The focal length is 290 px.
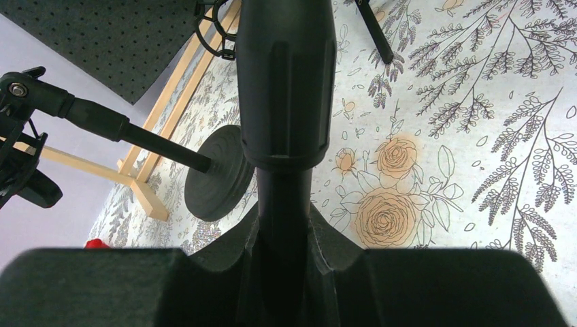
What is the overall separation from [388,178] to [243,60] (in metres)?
0.145

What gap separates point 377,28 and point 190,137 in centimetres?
29.8

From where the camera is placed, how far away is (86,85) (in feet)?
1.871

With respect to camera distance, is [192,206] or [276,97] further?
[192,206]

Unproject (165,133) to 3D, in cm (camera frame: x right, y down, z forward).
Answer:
(-20.2, -5.3, 47.4)

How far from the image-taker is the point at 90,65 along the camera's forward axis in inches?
19.63

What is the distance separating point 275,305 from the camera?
10.7 centimetres

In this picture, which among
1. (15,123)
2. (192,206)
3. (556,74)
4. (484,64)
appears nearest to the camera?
(556,74)

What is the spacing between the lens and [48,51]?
527 mm

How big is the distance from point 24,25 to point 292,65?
594 millimetres

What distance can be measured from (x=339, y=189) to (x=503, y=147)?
99 mm

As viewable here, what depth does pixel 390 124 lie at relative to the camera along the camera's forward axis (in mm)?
201

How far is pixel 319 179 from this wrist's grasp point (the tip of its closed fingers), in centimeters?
8.0

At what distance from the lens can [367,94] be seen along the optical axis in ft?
0.742

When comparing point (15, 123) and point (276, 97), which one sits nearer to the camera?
point (276, 97)

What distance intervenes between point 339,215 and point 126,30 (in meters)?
0.493

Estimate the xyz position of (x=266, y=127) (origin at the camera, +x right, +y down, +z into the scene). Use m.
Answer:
(-0.006, -0.009, 0.071)

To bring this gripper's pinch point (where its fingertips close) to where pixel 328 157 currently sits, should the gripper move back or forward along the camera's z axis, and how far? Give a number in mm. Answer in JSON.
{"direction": "forward", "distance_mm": 79}

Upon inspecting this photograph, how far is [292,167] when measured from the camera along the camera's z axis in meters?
0.076

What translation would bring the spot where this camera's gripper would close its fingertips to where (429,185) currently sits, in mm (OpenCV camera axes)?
(82, -8, 17)

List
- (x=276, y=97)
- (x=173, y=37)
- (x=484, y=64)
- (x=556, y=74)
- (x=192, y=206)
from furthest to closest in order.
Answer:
(x=173, y=37)
(x=192, y=206)
(x=484, y=64)
(x=556, y=74)
(x=276, y=97)

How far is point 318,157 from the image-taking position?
0.256ft

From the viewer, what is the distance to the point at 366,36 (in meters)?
0.253

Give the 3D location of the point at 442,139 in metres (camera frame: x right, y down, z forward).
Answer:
(0.090, -0.016, 0.172)

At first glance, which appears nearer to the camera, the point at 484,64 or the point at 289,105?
the point at 289,105

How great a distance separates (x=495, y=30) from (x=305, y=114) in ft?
0.579

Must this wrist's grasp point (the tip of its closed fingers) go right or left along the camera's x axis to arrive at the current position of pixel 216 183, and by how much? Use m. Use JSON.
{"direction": "left", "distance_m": 0.071}
